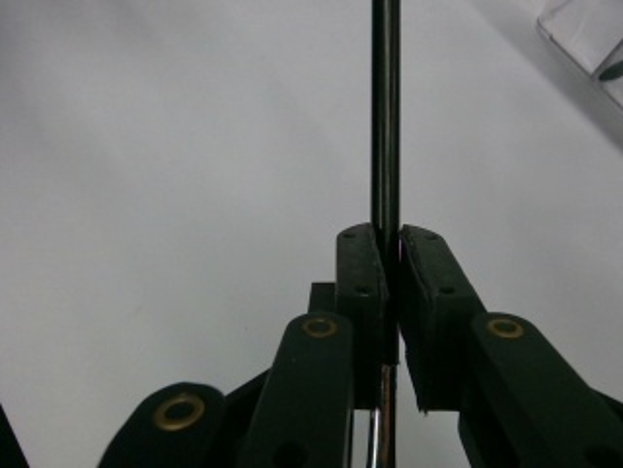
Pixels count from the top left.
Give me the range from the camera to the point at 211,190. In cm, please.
Around 21.4 centimetres.

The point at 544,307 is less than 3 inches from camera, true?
no

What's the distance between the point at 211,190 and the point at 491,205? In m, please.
roughly 0.136 metres

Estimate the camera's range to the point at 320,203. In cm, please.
I'd say 20.4 centimetres.

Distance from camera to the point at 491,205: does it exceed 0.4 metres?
no

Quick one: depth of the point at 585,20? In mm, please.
It's about 190 millimetres away.

